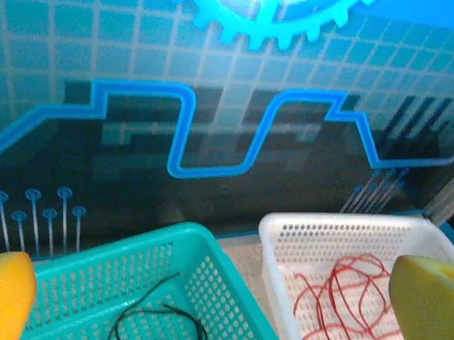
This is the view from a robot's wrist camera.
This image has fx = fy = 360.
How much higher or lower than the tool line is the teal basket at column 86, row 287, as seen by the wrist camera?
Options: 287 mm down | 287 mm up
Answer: 287 mm down
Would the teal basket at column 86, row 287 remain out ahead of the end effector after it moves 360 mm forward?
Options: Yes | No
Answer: No
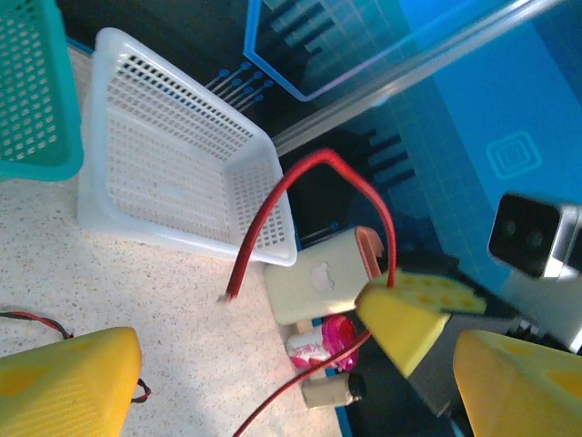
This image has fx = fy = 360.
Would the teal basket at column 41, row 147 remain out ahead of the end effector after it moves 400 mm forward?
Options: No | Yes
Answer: No
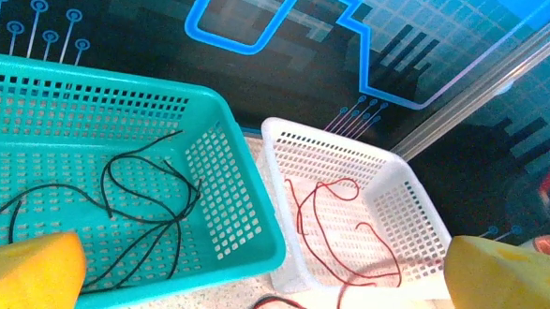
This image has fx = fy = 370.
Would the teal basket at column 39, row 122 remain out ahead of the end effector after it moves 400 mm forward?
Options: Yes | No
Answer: No
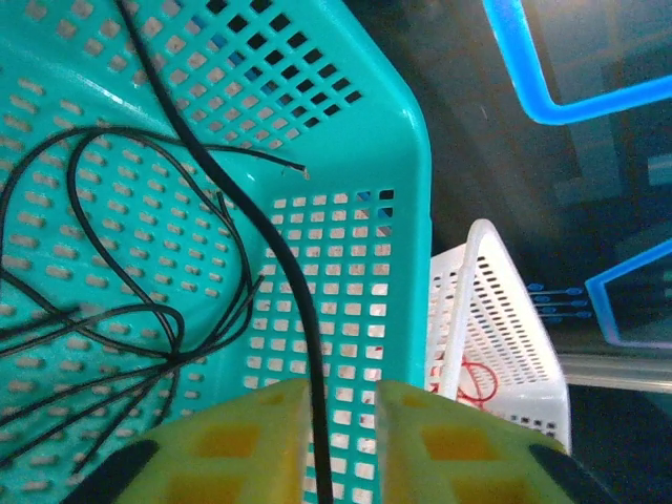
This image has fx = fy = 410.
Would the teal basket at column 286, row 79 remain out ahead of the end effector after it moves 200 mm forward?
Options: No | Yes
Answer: No
